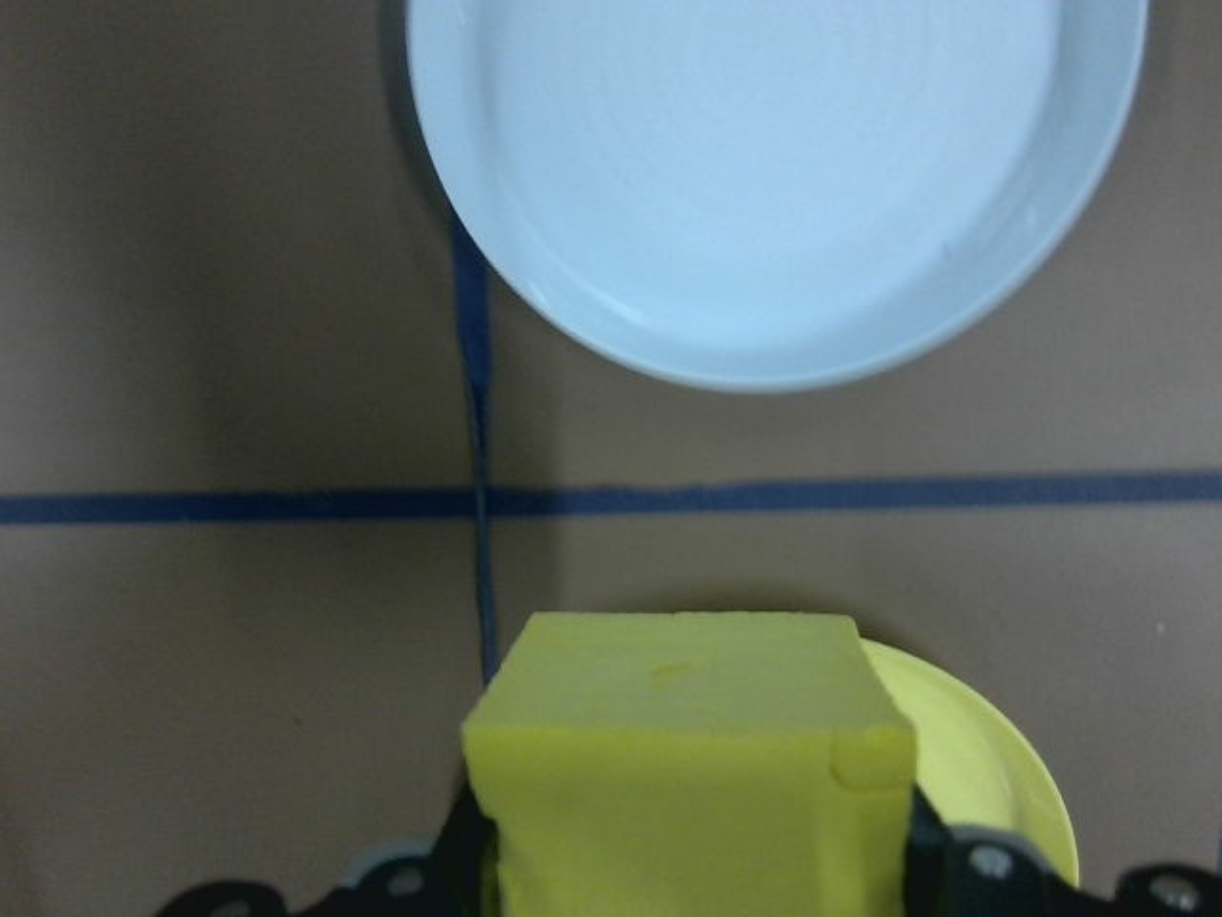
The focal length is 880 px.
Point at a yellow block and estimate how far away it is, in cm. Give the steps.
Position in the image: (673, 765)
Edge pixels: (468, 765), (915, 765)
Apparent size = 915 − 468 = 447 px
Actual size ≈ 6.0 cm
Depth = focal length × actual size ÷ apparent size = 880 × 6.0 ÷ 447 = 11.8 cm
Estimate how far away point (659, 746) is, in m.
0.118
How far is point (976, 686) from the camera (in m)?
0.293
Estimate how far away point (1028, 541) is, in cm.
28.1
